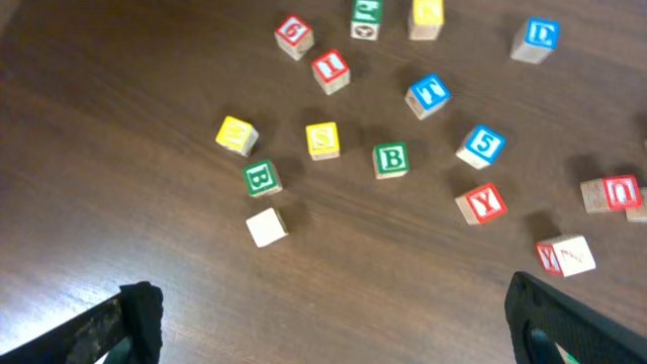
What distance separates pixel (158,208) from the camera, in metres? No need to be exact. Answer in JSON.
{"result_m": 0.37}
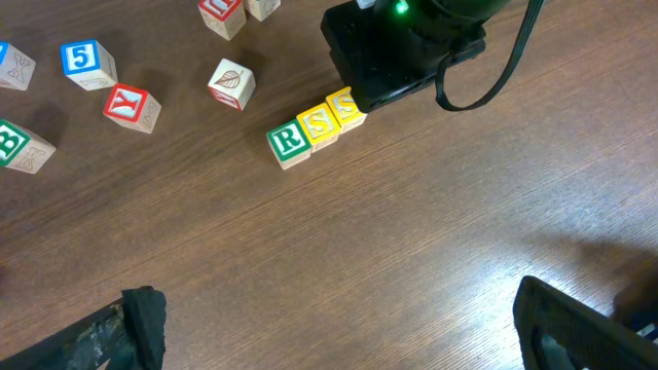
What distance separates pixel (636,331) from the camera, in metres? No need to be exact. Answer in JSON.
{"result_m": 0.31}
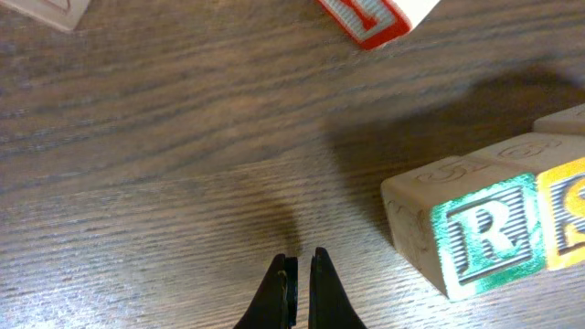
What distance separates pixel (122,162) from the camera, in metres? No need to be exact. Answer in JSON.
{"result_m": 0.09}
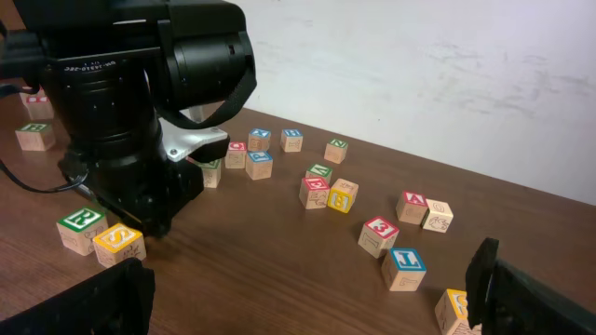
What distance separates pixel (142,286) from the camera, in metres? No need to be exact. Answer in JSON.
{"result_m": 0.09}
